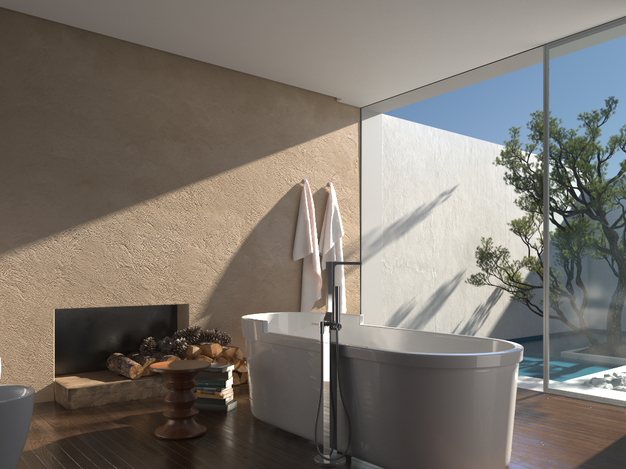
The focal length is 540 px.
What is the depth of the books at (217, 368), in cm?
409.0
